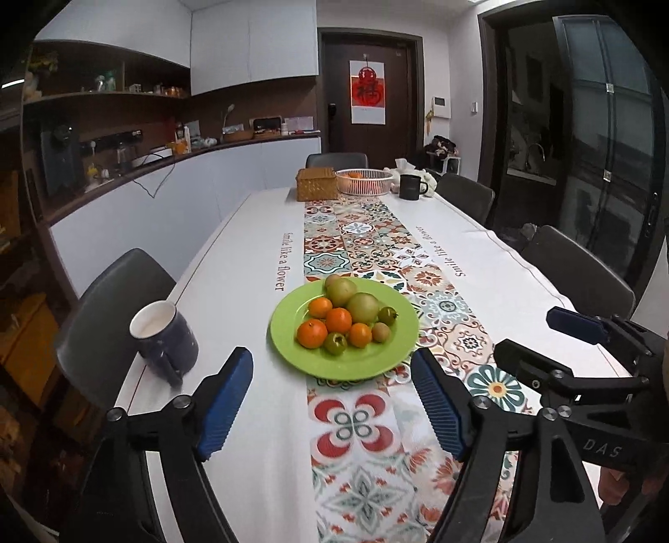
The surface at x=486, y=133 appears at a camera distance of 145.9cm.
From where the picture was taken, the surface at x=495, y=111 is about 132.7cm away.
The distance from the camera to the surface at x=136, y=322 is 28.6cm.
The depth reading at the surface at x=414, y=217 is 79.6cm.
